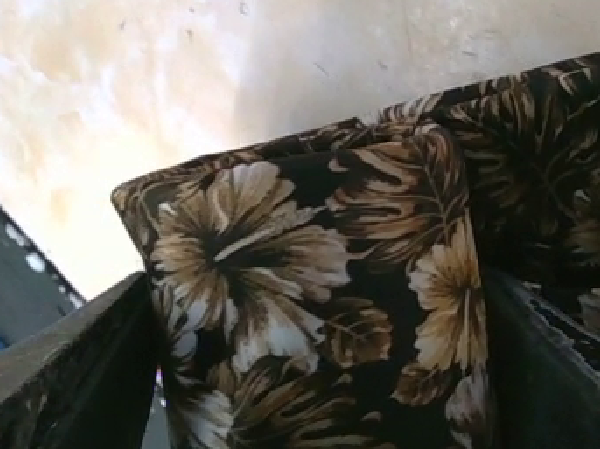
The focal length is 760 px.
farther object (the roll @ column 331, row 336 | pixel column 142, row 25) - pixel column 142, row 25
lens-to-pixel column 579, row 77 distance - 118 mm
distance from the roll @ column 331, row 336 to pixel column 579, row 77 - 57 mm
